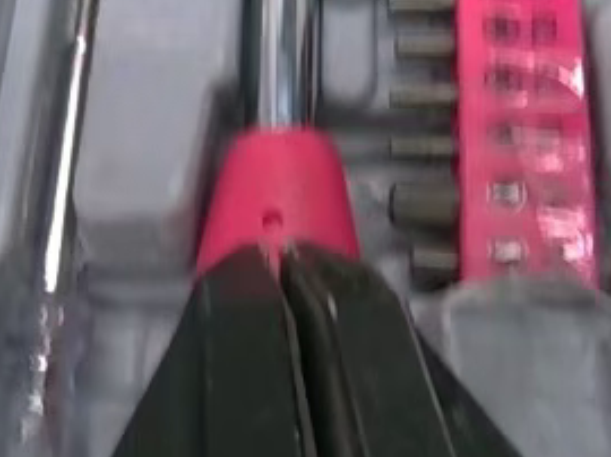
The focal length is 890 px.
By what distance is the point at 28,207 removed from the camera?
111 mm

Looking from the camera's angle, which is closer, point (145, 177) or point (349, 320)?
point (349, 320)

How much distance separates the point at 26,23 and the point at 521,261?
0.235ft

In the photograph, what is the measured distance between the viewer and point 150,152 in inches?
4.39

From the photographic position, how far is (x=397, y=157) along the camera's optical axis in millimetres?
118

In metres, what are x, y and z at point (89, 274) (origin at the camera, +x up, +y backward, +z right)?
(-0.006, -0.115, -0.028)

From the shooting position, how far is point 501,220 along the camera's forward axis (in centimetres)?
10.9

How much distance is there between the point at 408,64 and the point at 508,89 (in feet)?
0.049

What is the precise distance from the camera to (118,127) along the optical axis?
11.3 cm

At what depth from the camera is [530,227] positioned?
10.9 centimetres

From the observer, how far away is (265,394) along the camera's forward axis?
2.73 inches

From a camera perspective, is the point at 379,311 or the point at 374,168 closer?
the point at 379,311

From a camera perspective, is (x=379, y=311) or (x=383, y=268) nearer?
(x=379, y=311)

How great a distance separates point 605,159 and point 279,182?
1.56 inches

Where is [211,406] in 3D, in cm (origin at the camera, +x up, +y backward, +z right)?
(-1.3, -6.8, -0.7)

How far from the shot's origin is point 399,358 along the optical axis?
7.3 centimetres

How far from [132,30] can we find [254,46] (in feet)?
0.055

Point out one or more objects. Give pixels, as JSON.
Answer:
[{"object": "clear-handled screwdriver", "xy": [57, 204]}]
